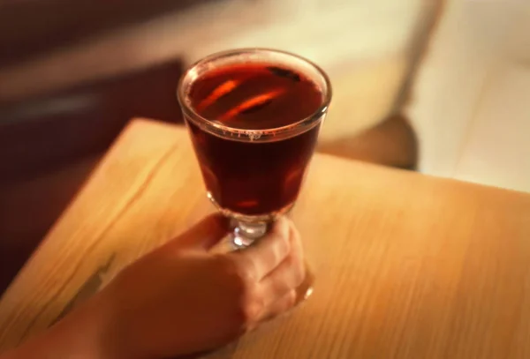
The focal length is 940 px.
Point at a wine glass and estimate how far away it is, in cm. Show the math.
Position in the image: (259, 145)
Edge pixels: (248, 244), (257, 48)
Apparent size = √((257 − 248)² + (244 − 48)²) = 196 px
True size ≈ 10.8 cm
Depth = focal length × true size ÷ apparent size = 940 × 10.8 ÷ 196 = 51.8 cm
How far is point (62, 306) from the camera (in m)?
0.52
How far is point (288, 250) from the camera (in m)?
0.52
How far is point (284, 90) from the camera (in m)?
0.52
